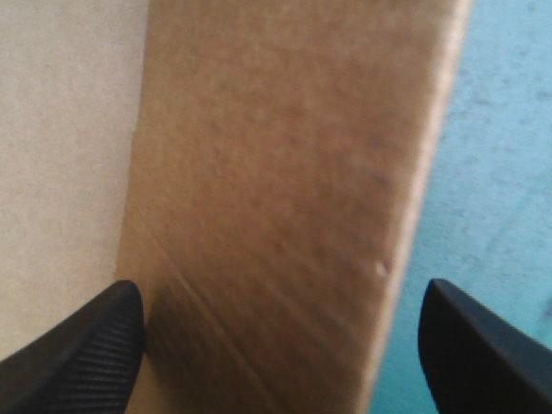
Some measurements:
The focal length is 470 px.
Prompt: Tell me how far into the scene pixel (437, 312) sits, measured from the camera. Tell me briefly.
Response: The distance between the lens and pixel (437, 312) is 11.0 cm.

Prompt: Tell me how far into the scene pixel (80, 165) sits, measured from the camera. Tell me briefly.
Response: The distance between the lens and pixel (80, 165) is 17.0 cm.

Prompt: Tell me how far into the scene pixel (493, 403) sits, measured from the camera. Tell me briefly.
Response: The distance between the lens and pixel (493, 403) is 8.7 cm.

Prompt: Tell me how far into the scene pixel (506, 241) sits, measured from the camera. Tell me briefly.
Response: The distance between the lens and pixel (506, 241) is 16.9 cm.

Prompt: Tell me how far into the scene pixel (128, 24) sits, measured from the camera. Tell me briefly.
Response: The distance between the lens and pixel (128, 24) is 16.1 cm.

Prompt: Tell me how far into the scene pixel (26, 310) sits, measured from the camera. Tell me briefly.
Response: The distance between the lens and pixel (26, 310) is 18.0 cm.

